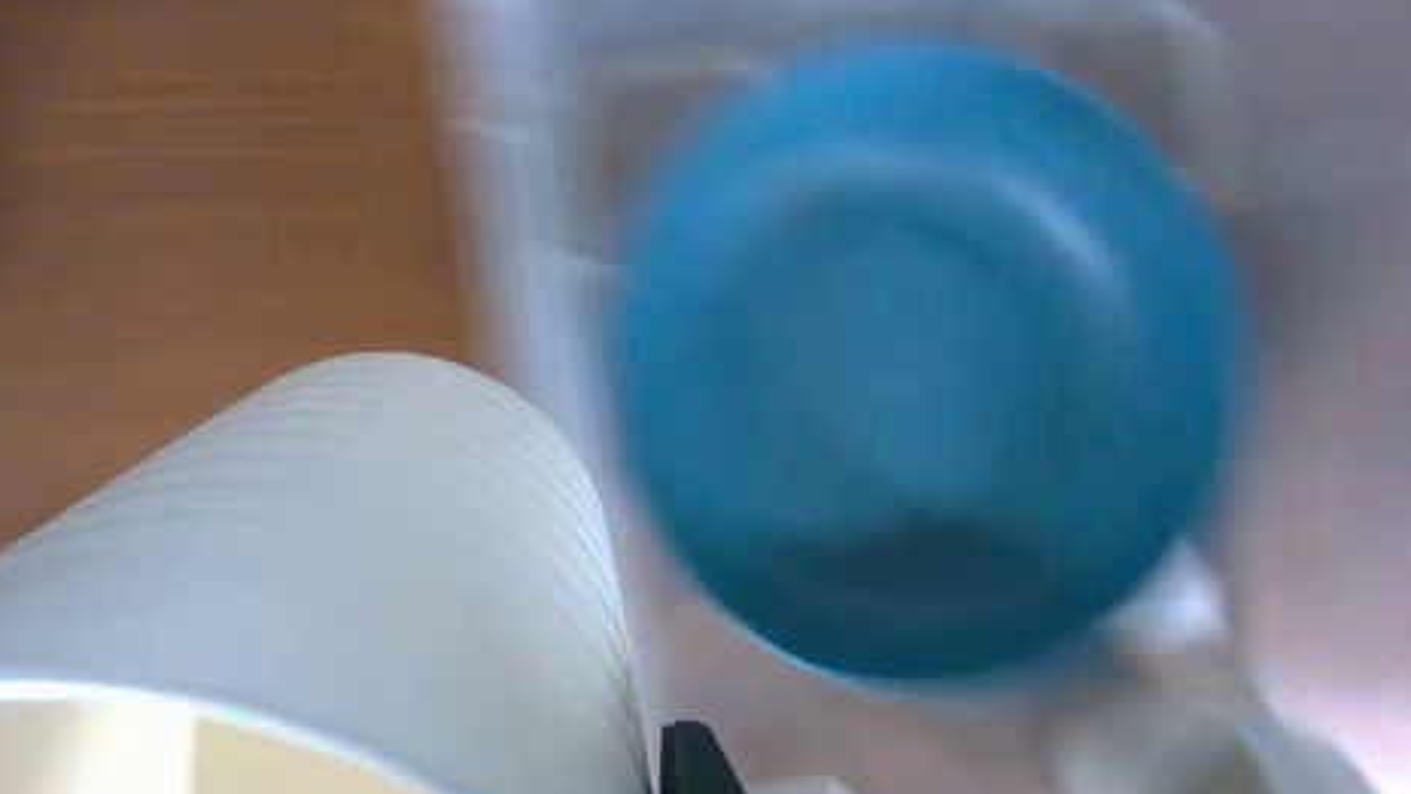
[request] how wide would u say the blue bowl @ (938,314) is
Report lengths in cm. Say it as you would aloud.
[reply] Twenty centimetres
[request] Camera distance of the blue bowl @ (938,314)? Report lengths in cm. Say it as you would aloud.
[reply] Thirty-six centimetres
[request] Depth estimate for the container @ (1336,28), please. Report lengths in cm. Say it as you would aloud.
[reply] Thirty-eight centimetres
